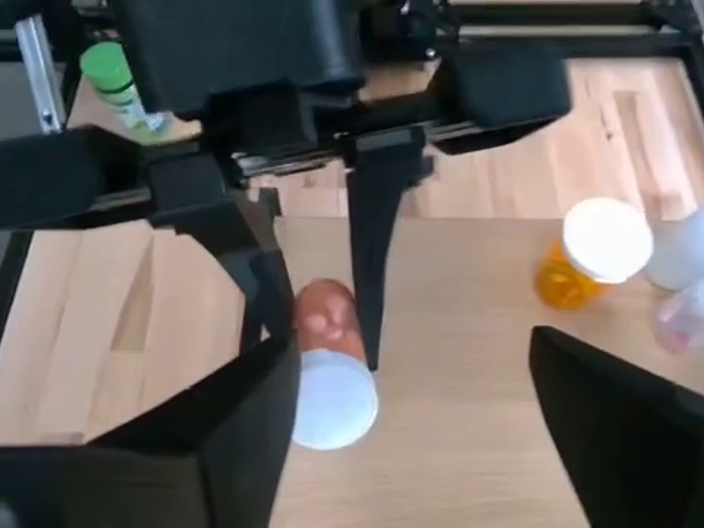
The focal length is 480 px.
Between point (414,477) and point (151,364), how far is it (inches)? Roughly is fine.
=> About 11 in
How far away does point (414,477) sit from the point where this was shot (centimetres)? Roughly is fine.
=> About 26 cm
